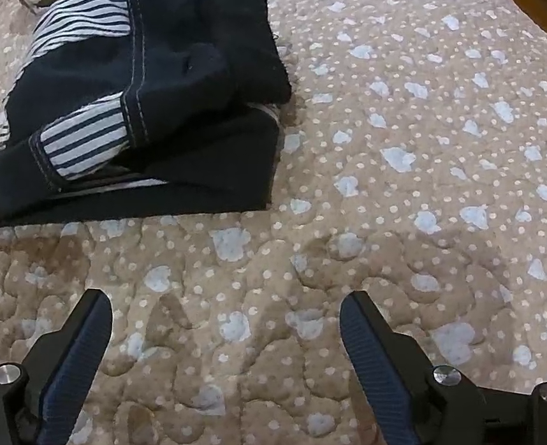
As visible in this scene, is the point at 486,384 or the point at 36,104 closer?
the point at 486,384

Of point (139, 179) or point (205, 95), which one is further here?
point (139, 179)

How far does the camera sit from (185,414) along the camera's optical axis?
0.125 m

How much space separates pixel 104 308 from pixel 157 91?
0.289ft

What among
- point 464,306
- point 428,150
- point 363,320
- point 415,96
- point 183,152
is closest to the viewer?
point 363,320

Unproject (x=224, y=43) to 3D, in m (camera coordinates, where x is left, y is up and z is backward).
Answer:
(0.023, 0.086, -0.174)

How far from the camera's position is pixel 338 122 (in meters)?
0.207

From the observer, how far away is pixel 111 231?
17.5 centimetres

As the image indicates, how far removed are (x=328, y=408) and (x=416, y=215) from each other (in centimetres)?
9.3

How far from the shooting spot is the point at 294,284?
156 millimetres

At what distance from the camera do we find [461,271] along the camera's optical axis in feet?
0.499

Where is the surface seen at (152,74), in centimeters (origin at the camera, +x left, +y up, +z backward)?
(5.8, 7.2, -17.4)

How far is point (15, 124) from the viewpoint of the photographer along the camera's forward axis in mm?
160

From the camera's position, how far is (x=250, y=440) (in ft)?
0.392

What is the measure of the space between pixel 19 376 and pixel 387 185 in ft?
0.546

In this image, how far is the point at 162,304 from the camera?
0.499 ft

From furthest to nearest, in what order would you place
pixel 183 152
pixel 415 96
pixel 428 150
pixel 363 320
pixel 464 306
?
pixel 415 96, pixel 428 150, pixel 183 152, pixel 464 306, pixel 363 320

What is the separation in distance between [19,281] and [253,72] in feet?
0.488

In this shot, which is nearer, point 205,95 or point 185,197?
point 205,95

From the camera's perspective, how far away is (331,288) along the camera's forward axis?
0.505ft

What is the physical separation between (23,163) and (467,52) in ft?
0.949

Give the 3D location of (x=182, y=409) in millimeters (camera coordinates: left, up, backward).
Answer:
(31, -68, -126)

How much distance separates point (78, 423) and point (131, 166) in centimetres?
11.7
